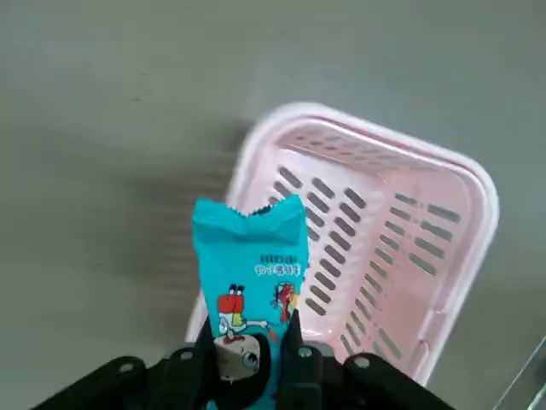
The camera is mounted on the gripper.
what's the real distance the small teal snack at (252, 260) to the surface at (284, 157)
roughly 25.7 centimeters
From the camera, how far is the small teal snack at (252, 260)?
roughly 13.2 centimeters
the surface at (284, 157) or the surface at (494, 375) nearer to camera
the surface at (284, 157)
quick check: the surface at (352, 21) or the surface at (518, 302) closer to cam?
the surface at (352, 21)
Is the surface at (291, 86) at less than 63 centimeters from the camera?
yes
